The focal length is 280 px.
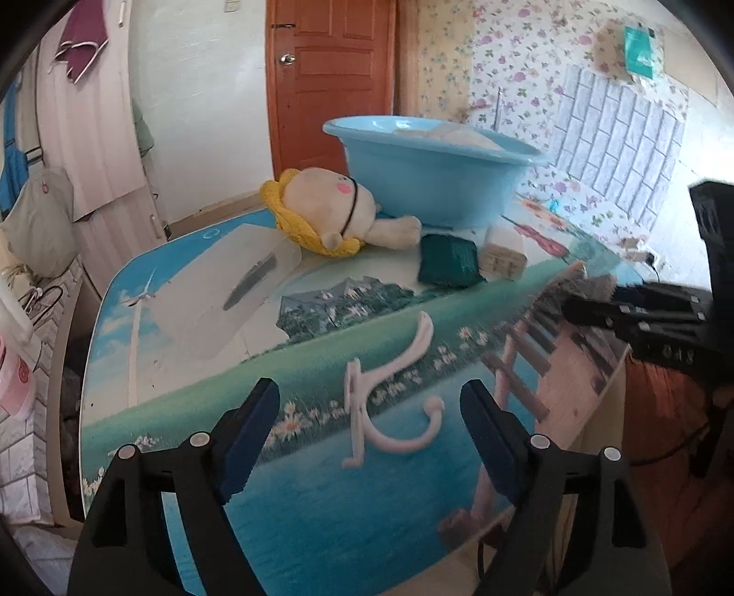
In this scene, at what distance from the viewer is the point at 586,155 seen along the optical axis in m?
0.893

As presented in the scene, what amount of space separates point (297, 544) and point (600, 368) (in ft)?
0.689

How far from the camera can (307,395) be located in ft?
0.454

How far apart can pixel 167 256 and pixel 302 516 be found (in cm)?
27.6

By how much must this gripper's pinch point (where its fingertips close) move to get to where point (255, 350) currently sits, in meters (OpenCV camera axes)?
(-0.067, -0.008, 0.028)

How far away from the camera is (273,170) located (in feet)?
4.881

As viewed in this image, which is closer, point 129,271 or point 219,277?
point 219,277

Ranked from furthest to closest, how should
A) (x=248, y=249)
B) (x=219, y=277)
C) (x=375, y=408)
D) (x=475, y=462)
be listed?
(x=248, y=249) → (x=219, y=277) → (x=375, y=408) → (x=475, y=462)

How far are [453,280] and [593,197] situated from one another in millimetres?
1385

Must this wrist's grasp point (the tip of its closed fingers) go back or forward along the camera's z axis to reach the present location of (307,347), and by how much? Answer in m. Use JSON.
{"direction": "forward", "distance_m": 0.031}

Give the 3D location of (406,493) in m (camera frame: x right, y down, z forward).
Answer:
(0.017, 0.081, 0.103)

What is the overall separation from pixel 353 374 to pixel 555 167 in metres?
1.519

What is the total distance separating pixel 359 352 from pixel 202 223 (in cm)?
162.4

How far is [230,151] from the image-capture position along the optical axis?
124.6 centimetres

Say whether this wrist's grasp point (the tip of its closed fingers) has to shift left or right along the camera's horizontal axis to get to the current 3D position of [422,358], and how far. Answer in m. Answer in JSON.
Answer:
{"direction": "right", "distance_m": 0.031}

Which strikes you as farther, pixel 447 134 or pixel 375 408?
pixel 447 134

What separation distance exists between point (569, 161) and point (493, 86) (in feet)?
1.918

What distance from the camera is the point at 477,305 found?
190 millimetres

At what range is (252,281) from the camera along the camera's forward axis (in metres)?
0.169

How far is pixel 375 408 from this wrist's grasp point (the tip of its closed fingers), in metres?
0.017

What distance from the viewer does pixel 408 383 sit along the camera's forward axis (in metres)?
0.145

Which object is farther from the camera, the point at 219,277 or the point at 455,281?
the point at 455,281

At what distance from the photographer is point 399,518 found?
0.094 metres

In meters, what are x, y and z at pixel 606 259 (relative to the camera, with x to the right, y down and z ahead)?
(0.301, -0.060, 0.258)

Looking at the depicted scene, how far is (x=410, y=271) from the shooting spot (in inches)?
8.52

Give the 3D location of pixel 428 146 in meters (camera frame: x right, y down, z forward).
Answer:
(0.044, -0.117, 0.178)

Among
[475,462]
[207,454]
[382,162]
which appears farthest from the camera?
[382,162]
